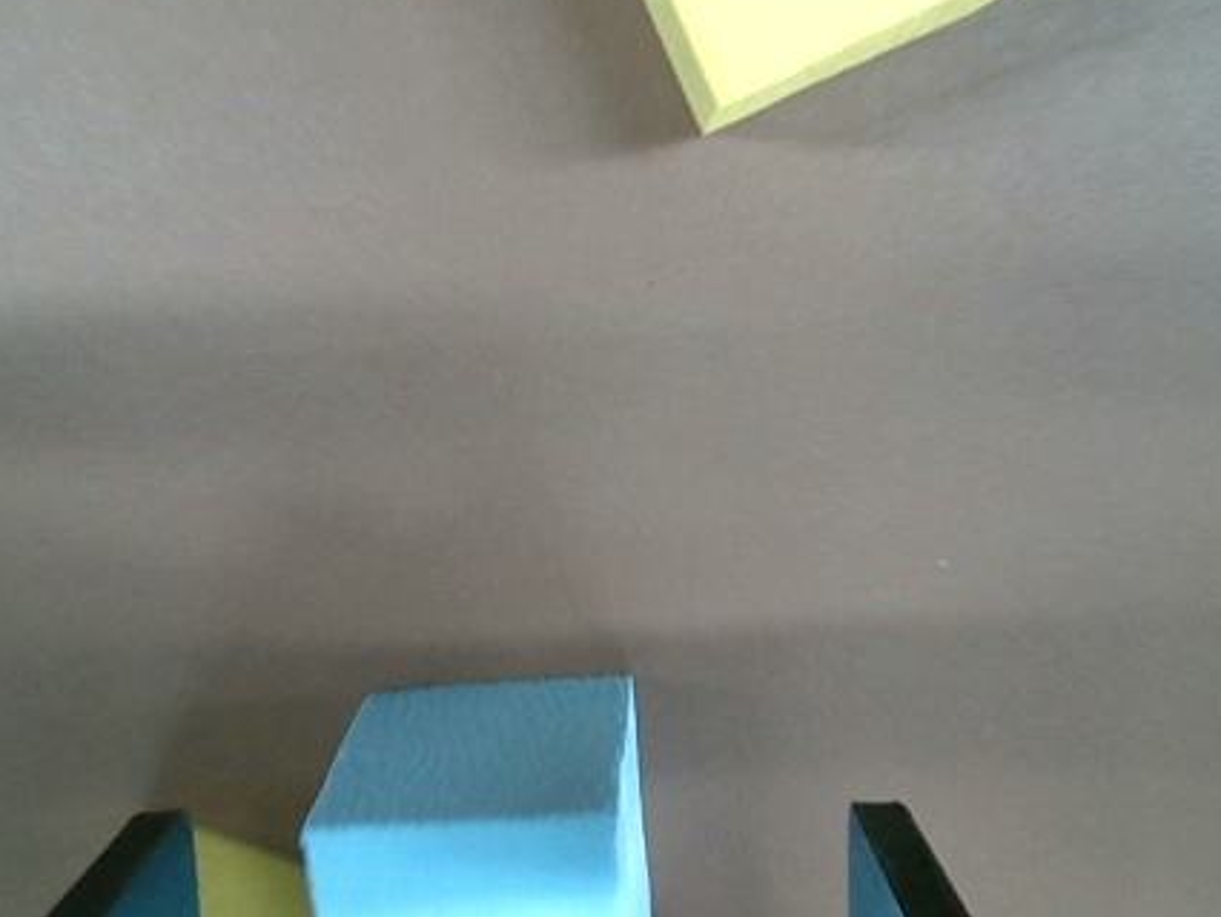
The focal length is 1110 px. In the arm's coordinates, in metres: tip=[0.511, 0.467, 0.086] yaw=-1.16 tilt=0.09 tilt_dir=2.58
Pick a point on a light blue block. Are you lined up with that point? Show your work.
Light blue block: pixel (471, 835)
Spot straight below the gripper: (574, 627)
Offset right in the picture ≈ -0.013 m
Offset up in the picture ≈ -0.017 m
Picture right, in the arm's axes = (cos(yaw), sin(yaw)) = (cos(-1.16), sin(-1.16)) = (0.399, -0.917)
Picture up, in the arm's axes = (-sin(yaw), cos(yaw)) = (0.917, 0.399)
Move = offset right * picture right + offset up * picture up = -0.013 * (0.399, -0.917) + (-0.017) * (0.917, 0.399) = (-0.021, 0.005) m
Goal = tip + move = (0.511, 0.467) + (-0.021, 0.005) = (0.490, 0.472) m
Length of the move = sqrt((-0.021)^2 + 0.005^2) = 0.022 m
Lined up (within 0.02 m)? 0.022 >= 0.02, so no
